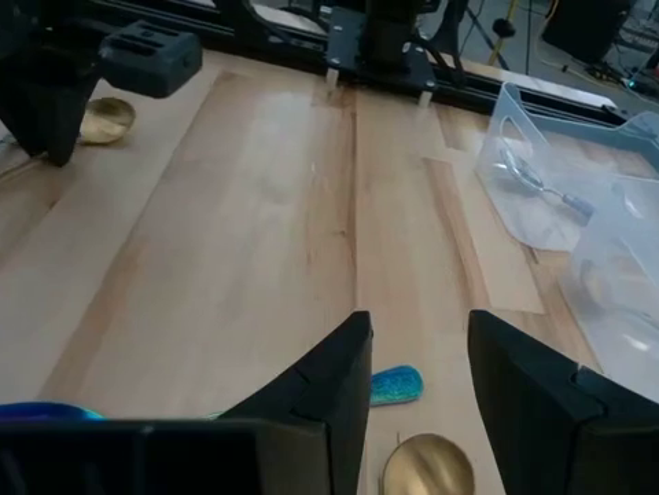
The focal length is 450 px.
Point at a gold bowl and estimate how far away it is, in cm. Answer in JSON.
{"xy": [427, 466], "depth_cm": 19.5}
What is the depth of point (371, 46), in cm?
48.5
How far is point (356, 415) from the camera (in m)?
0.078
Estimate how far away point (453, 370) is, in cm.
25.6
